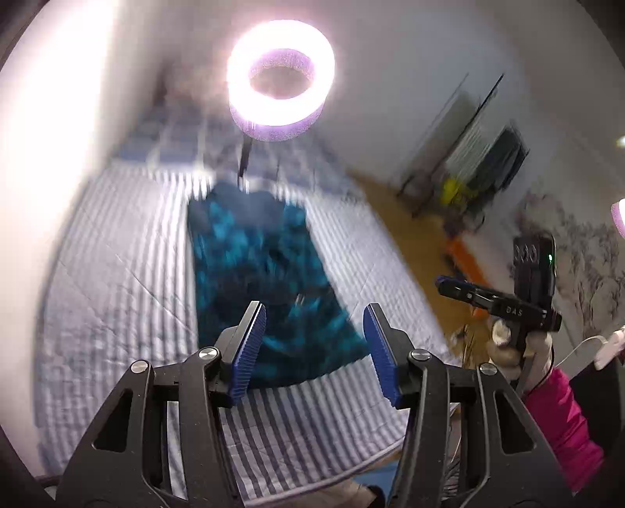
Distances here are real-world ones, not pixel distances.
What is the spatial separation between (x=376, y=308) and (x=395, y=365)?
3.8 centimetres

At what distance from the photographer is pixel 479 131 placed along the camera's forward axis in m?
1.654

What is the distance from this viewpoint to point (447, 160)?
1874 millimetres

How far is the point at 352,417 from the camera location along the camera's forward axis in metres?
0.360

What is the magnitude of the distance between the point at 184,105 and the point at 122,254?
879 mm

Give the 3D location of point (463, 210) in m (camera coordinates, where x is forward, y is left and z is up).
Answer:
(2.434, -1.813, 0.455)

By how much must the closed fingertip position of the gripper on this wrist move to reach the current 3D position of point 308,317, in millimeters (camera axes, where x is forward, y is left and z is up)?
(288, 8, -90)

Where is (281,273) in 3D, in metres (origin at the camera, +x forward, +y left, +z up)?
(0.460, 0.059, -0.050)

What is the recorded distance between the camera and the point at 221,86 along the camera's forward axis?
0.856 meters

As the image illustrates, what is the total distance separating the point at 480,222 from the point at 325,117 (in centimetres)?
271.5

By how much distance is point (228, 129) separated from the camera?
89.7 cm

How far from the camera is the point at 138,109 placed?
0.617 meters

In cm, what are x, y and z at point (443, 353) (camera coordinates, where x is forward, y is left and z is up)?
(55.0, -36.8, -29.6)

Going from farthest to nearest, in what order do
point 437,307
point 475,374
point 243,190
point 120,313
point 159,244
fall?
point 437,307 → point 243,190 → point 159,244 → point 120,313 → point 475,374

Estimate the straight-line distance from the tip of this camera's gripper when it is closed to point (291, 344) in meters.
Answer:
0.280

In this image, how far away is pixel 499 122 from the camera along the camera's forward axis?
1594 millimetres

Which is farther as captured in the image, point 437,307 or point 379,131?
point 379,131

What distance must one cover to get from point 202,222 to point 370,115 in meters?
1.835

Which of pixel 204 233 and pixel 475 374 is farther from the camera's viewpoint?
pixel 204 233

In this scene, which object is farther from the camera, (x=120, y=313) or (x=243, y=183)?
(x=243, y=183)

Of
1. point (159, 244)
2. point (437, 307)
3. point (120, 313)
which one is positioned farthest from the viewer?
point (437, 307)

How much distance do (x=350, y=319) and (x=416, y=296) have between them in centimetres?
29.8

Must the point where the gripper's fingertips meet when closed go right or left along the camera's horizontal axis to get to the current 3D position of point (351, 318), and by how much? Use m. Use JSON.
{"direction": "right", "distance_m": 0.088}

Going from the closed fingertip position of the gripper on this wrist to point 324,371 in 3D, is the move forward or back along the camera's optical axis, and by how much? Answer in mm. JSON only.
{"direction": "forward", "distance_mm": 246}

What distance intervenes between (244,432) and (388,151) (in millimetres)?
2399

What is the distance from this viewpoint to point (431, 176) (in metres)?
2.058

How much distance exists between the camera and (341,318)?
0.484m
